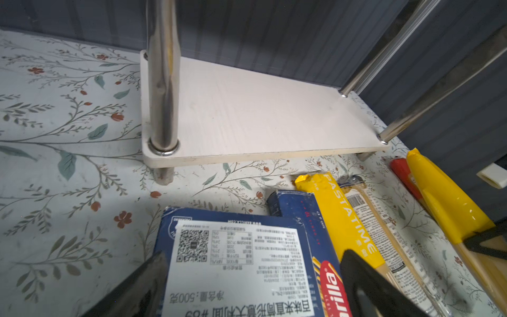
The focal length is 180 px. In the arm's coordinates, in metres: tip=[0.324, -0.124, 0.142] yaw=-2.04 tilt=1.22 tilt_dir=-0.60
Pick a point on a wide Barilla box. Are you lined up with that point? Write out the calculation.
Wide Barilla box: at (240, 259)
Spot straight below the gripper: (227, 281)
Error right in the image ≈ 0.009 m
Error up in the image ≈ 0.015 m
Image right, in the arm's axes = (cos(yaw), sin(yaw)) = (cos(-2.04), sin(-2.04)) = (-0.452, -0.892)
Image up, in the arm's axes = (-sin(yaw), cos(yaw)) = (0.892, -0.452)
Move = error right · image right + error up · image up = 0.009 · (-0.452, -0.892) + 0.015 · (0.892, -0.452) = (0.009, -0.015) m
Goal = tip + move = (0.324, -0.124) + (0.009, -0.015) = (0.333, -0.139) m
Length of the move = √(0.009² + (-0.015)²) = 0.017 m
Lined up (within 0.02 m)? 0.017 < 0.02, so yes
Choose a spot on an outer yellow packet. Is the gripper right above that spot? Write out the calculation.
Outer yellow packet: at (349, 234)
Spot straight below the gripper: (227, 281)
Error right in the image ≈ 0.192 m
Error up in the image ≈ 0.072 m
Image right, in the arm's axes = (cos(yaw), sin(yaw)) = (cos(-2.04), sin(-2.04)) = (-0.452, -0.892)
Image up, in the arm's axes = (-sin(yaw), cos(yaw)) = (0.892, -0.452)
Move = error right · image right + error up · image up = 0.192 · (-0.452, -0.892) + 0.072 · (0.892, -0.452) = (-0.023, -0.204) m
Goal = tip + move = (0.324, -0.124) + (-0.023, -0.204) = (0.301, -0.328) m
Length of the move = √((-0.023)² + (-0.204)²) = 0.205 m
Lined up (within 0.02 m)? 0.205 ≥ 0.02, so no
